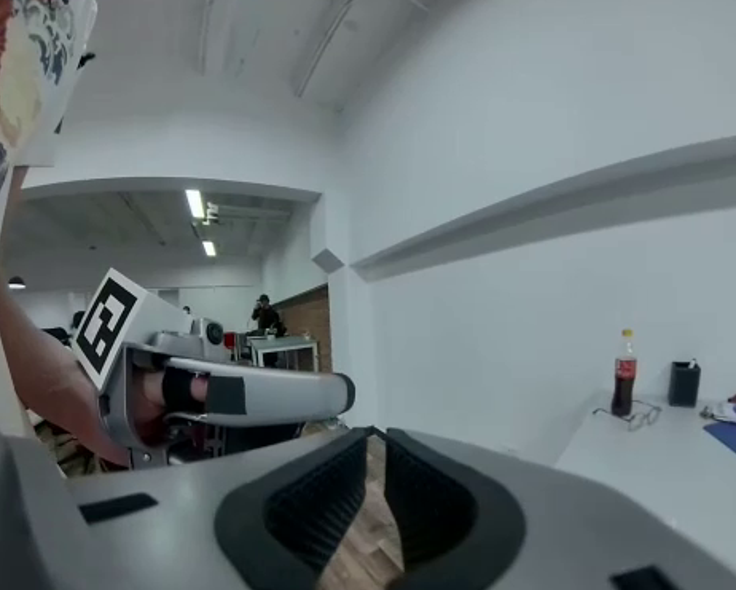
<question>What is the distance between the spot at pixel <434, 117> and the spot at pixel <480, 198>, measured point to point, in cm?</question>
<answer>The distance is about 60.9 centimeters.</answer>
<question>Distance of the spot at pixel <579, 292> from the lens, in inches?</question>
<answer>Somewhere near 28.7 inches.</answer>
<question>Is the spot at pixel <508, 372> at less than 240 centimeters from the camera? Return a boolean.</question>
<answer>true</answer>
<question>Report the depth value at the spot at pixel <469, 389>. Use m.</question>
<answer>Maybe 1.157 meters.</answer>
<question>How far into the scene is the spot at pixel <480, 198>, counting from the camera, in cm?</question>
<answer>Approximately 94.7 centimeters.</answer>
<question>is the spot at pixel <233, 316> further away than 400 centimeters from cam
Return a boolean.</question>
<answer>true</answer>
